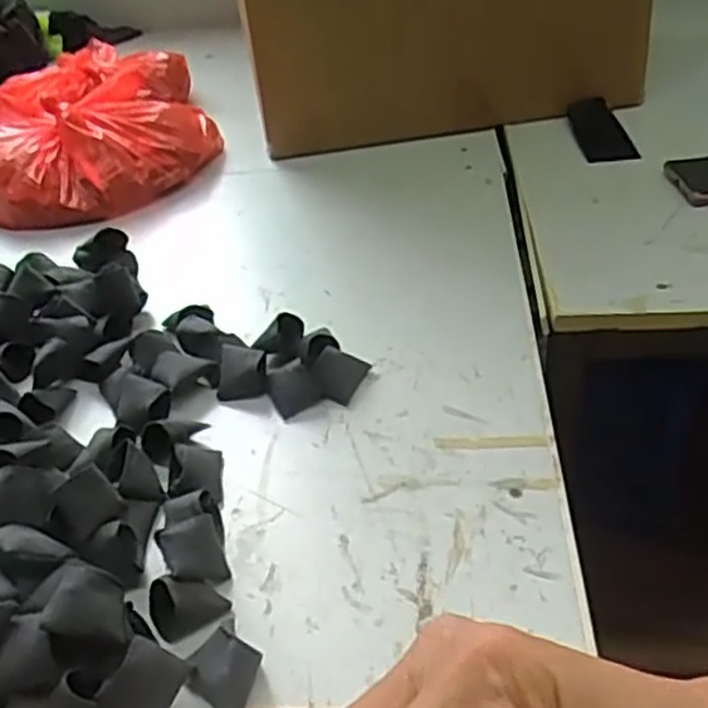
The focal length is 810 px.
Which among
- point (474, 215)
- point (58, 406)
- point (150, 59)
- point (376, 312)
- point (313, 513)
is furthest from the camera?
point (150, 59)

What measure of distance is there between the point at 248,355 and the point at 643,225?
38.7 cm

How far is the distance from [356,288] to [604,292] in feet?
0.695

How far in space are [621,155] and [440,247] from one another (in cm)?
23.7

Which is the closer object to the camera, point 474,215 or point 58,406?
point 58,406

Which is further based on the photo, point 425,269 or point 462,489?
point 425,269

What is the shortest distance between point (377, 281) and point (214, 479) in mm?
254

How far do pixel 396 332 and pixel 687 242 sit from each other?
28.2 centimetres

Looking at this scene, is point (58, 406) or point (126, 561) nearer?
point (126, 561)

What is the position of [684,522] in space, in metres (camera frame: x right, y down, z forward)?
(0.462, 0.235, 1.154)

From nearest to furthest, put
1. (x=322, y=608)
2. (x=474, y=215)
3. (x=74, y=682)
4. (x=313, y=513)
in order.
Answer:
(x=74, y=682)
(x=322, y=608)
(x=313, y=513)
(x=474, y=215)

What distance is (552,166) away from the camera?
852 millimetres

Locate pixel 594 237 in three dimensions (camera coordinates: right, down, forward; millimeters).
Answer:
(220, -108, 743)

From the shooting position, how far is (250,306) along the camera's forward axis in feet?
2.449

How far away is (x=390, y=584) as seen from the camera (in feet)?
1.605

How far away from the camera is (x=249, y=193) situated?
0.883 m

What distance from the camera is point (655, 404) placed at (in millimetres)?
1070

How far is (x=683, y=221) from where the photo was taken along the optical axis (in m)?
0.750

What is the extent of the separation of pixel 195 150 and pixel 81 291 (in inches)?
11.54

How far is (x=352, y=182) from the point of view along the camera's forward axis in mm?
890

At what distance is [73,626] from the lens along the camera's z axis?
0.432m

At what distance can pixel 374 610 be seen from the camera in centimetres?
47.5

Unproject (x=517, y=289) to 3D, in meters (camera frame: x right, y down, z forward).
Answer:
(0.139, -0.055, 0.691)
